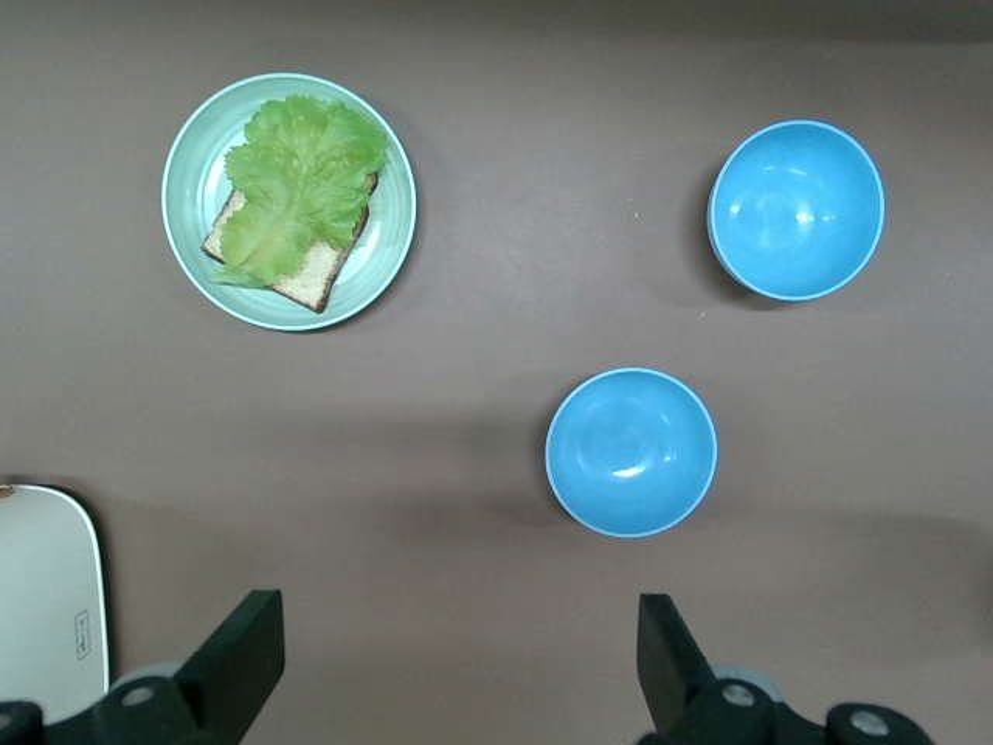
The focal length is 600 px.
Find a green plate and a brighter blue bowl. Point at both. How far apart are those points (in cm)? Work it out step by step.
Green plate: pixel (194, 182), depth ≈ 48.3 cm
Brighter blue bowl: pixel (798, 202), depth ≈ 48.9 cm
Gap across the image ≈ 49.1 cm
Depth gap = 48.9 - 48.3 = 0.6 cm
Distance = sqrt(gap across the image^2 + depth gap^2) = sqrt(49.1^2 + 0.6^2) = 49.1 cm
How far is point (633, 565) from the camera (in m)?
0.530
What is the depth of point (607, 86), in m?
0.493
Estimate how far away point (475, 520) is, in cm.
52.4
